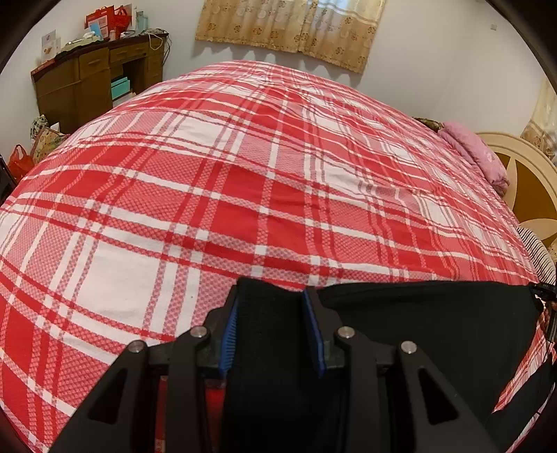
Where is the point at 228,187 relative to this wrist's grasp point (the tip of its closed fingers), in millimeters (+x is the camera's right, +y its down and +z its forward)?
(-32, -73, 25)

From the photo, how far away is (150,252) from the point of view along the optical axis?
0.10 m

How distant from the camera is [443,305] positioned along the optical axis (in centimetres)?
14.1

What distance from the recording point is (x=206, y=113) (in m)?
0.22

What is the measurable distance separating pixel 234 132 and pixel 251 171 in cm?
6.9

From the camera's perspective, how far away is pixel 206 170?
0.16 metres

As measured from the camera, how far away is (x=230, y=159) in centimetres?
18.0

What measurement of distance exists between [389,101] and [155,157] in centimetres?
219.5

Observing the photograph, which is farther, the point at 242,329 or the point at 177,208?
the point at 177,208

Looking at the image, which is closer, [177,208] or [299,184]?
[177,208]

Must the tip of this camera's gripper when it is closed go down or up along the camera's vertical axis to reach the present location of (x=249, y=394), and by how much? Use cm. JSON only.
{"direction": "down", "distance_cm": 3.5}

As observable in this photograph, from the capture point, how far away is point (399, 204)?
22.0 centimetres

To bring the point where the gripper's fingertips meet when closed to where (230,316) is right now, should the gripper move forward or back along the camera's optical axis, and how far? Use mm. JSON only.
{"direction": "back", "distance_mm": 42}

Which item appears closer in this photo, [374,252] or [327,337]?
[327,337]

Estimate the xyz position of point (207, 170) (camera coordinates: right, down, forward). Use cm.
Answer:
(-5.1, -5.5, 16.1)

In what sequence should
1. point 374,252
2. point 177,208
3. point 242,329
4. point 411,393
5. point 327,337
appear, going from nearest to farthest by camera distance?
point 411,393 < point 327,337 < point 242,329 < point 177,208 < point 374,252

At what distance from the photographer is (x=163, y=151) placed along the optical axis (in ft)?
0.52

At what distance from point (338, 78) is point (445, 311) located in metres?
2.05

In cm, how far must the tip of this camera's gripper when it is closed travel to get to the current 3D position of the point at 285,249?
3.0

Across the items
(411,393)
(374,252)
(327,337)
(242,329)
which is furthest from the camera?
(374,252)

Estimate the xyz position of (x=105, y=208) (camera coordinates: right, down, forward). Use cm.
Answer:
(-10.9, -1.9, 10.8)

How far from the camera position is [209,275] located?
11.0cm

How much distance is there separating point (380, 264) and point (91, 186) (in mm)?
232

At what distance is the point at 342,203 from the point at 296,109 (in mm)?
237

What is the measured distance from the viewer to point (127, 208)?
0.376ft

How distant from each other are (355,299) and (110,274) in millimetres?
145

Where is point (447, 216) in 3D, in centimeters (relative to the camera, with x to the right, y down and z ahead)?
(28.1, -3.4, 25.2)
